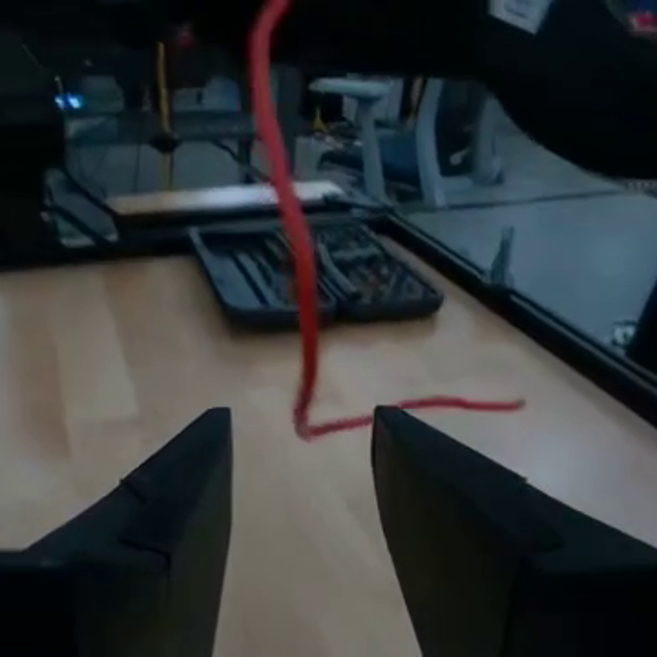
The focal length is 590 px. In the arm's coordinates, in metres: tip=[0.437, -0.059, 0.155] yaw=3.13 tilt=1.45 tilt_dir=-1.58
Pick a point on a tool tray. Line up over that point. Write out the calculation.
Tool tray: at (373, 291)
Spot straight below the gripper: below the picture
Offset right in the picture ≈ 0.091 m
Offset up in the picture ≈ 0.341 m
Picture right, in the arm's axes = (cos(yaw), sin(yaw)) = (cos(3.13), sin(3.13)) = (-1.000, 0.012)
Picture up, in the arm's axes = (-sin(yaw), cos(yaw)) = (-0.012, -1.000)
Move = offset right × picture right + offset up × picture up = 0.091 × (-1.000, 0.012) + 0.341 × (-0.012, -1.000) = (-0.095, -0.340) m
Goal = tip + move = (0.437, -0.059) + (-0.095, -0.340) = (0.342, -0.399) m
Distance to move = √((-0.095)² + (-0.340)²) = 0.353 m
Lined up before moving (within 0.02 m)? 0.353 ≥ 0.02, so no
